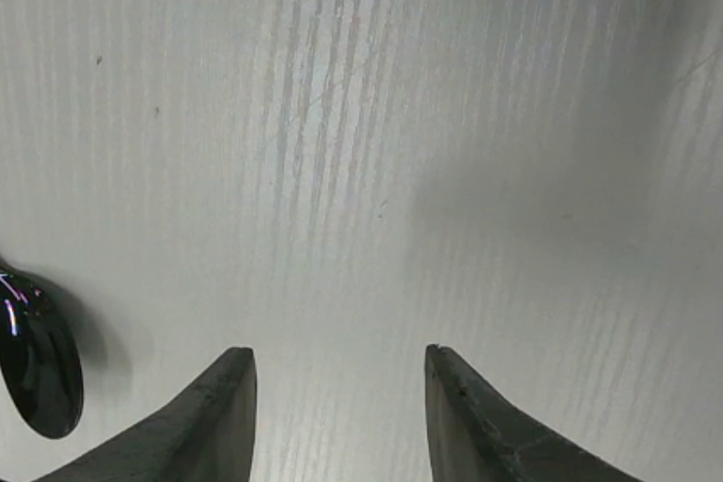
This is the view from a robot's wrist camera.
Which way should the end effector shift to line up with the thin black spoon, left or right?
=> Should be left.
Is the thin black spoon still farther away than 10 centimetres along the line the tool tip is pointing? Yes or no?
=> no
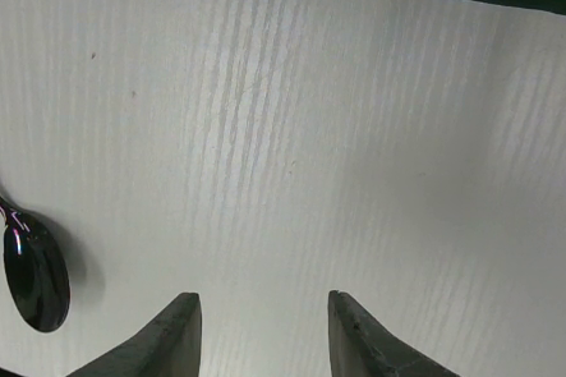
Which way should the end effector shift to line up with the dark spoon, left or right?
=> Should be left.
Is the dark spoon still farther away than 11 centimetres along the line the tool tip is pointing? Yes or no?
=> no
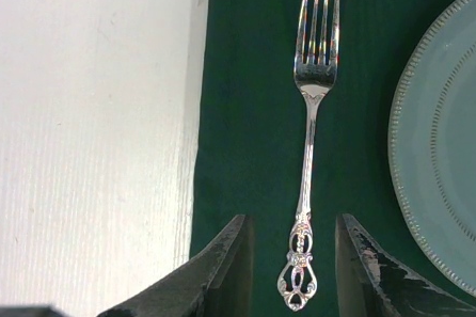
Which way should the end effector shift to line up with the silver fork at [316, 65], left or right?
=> Should be right.
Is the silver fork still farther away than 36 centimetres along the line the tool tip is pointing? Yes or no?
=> no
